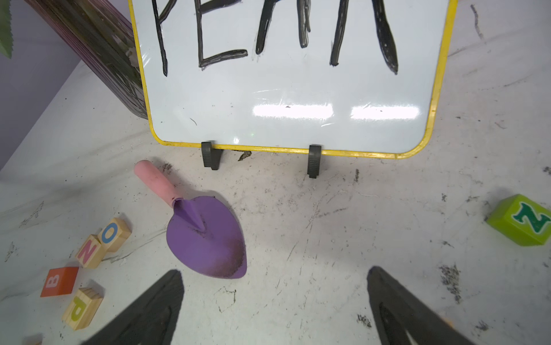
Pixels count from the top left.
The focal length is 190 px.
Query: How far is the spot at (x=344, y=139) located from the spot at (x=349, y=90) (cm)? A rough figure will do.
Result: 5 cm
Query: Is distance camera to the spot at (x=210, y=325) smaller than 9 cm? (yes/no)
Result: no
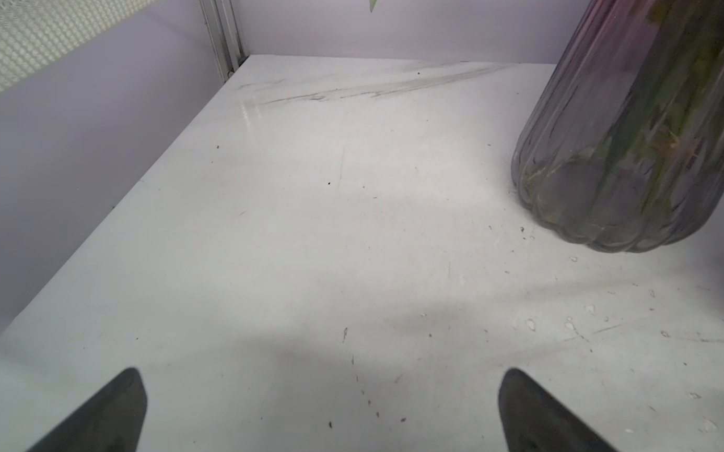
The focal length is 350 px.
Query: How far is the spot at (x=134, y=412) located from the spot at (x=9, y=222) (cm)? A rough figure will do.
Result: 24 cm
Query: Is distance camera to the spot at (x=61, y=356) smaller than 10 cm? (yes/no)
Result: no
